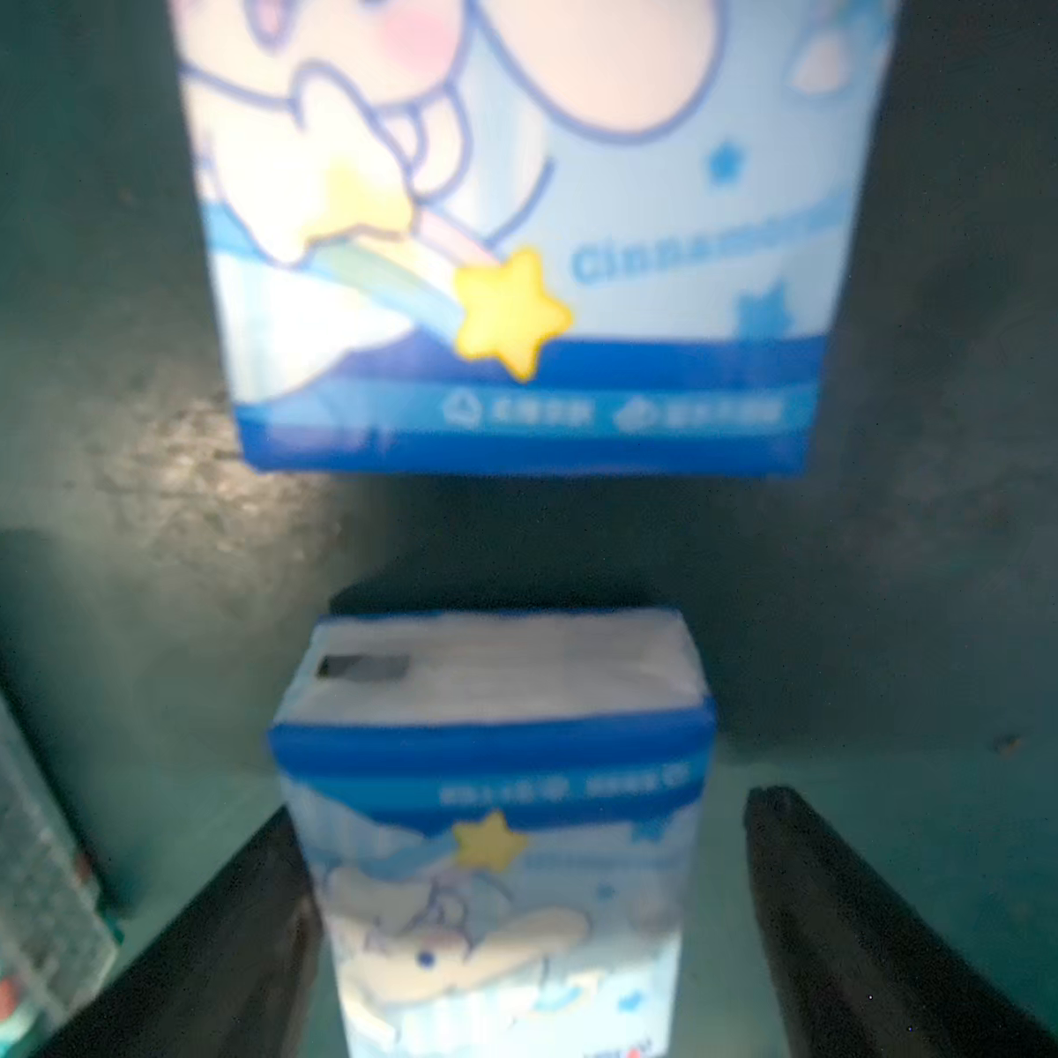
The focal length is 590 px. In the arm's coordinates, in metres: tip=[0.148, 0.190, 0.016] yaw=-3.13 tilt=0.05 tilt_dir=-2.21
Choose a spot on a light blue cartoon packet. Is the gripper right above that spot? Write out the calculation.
Light blue cartoon packet: at (488, 747)
Going straight down, the gripper lands at: (530, 838)
Gap right in the image ≈ -0.006 m
Gap up in the image ≈ 0.035 m
Image right, in the arm's axes = (cos(yaw), sin(yaw)) = (cos(-3.13), sin(-3.13)) = (-1.000, -0.012)
Image up, in the arm's axes = (-sin(yaw), cos(yaw)) = (0.012, -1.000)
Move = gap right · image right + gap up · image up = -0.006 · (-1.000, -0.012) + 0.035 · (0.012, -1.000) = (0.006, -0.035) m
Goal = tip + move = (0.148, 0.190) + (0.006, -0.035) = (0.154, 0.155) m
Length of the move = √(0.006² + (-0.035)²) = 0.036 m
Lined up (within 0.02 m)? 0.036 ≥ 0.02, so no
